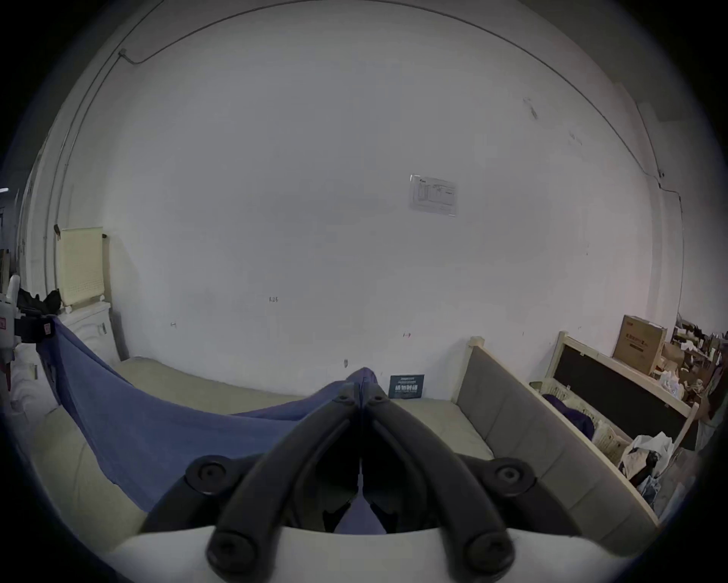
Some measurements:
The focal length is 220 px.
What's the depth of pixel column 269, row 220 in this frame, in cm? 82.3 centimetres
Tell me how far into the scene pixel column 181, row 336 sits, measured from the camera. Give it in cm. 88.3 centimetres
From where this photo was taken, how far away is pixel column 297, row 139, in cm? 76.0 centimetres
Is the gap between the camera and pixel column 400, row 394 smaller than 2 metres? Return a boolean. true
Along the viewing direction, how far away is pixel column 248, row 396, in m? 0.854 metres
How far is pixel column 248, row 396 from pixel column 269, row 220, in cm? 81.4 centimetres
